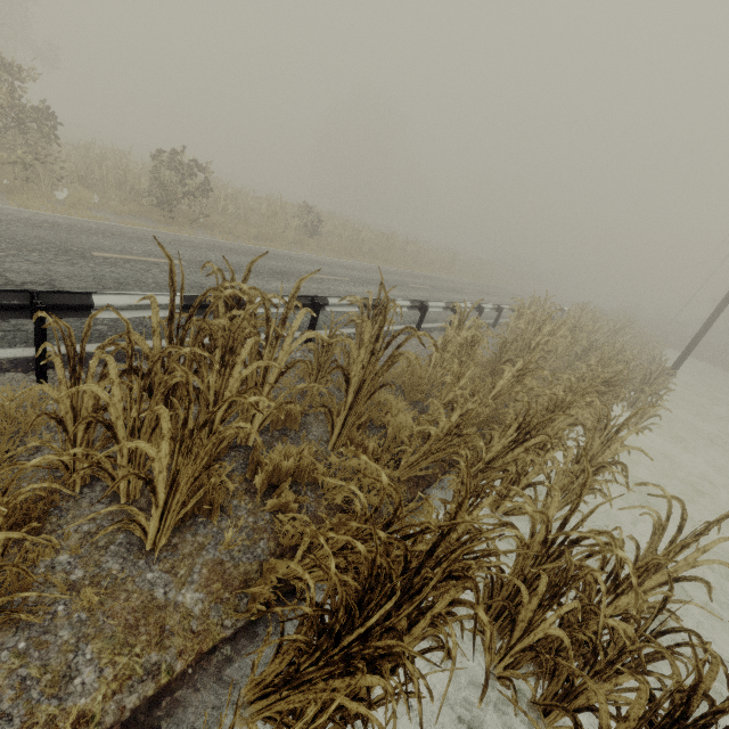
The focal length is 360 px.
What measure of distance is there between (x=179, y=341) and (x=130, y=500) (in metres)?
1.30

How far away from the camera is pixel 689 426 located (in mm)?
13172

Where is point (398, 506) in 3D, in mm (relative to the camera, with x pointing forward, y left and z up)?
(2102, -194, -818)

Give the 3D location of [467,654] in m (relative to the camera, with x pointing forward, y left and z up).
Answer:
(3.28, -0.93, -2.60)

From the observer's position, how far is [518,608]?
3086 mm

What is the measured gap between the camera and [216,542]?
2951 mm

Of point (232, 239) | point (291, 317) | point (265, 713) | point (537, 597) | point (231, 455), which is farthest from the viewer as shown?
point (232, 239)

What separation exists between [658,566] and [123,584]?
4906mm

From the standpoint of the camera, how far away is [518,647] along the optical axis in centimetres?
279

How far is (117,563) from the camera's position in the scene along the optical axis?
2.57 meters

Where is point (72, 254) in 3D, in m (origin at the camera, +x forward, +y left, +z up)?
(6.73, 5.40, 2.03)

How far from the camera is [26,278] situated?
17.6ft

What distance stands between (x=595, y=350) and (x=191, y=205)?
15078 millimetres

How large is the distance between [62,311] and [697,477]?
42.5 feet

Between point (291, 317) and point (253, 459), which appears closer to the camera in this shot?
point (253, 459)

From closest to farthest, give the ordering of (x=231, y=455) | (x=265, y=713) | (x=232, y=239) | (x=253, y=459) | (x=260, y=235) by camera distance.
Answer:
(x=265, y=713) < (x=253, y=459) < (x=231, y=455) < (x=232, y=239) < (x=260, y=235)

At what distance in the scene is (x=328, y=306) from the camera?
7352 mm

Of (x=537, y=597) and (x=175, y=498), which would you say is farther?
(x=537, y=597)

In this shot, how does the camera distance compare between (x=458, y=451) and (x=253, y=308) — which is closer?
(x=253, y=308)

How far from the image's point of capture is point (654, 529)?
3809 millimetres

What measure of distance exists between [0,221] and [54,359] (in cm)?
762
